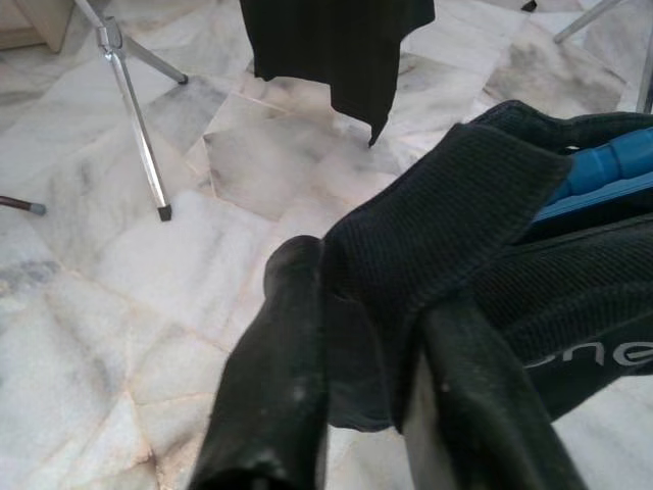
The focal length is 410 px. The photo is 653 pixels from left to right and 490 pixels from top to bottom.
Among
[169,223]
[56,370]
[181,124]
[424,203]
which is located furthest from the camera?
[181,124]

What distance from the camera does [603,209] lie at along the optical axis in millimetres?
93

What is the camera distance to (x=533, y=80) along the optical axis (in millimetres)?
1051

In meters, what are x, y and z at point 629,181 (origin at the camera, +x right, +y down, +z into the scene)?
(0.069, -0.015, 0.094)

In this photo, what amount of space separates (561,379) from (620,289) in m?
0.07

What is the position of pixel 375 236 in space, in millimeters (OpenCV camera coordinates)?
(9, -2, 80)

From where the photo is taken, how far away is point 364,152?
37.96 inches

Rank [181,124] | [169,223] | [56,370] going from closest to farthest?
1. [56,370]
2. [169,223]
3. [181,124]

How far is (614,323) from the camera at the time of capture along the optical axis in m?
0.09

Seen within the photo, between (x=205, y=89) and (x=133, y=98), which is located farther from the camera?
(x=205, y=89)

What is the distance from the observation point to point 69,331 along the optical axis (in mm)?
794

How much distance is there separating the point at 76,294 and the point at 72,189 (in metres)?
0.28

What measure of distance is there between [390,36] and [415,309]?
0.66 meters

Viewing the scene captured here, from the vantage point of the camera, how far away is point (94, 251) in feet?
2.86

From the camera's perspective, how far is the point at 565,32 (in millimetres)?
1047

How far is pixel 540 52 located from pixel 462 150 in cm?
125.6

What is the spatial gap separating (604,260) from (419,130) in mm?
958

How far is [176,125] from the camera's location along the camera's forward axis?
3.395ft

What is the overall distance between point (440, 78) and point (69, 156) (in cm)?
96.3

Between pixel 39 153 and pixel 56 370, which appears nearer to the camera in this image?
pixel 56 370

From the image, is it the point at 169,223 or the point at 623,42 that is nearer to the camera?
the point at 169,223

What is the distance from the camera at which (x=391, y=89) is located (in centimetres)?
76.6

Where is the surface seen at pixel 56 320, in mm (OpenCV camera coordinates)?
(-550, 144, 806)
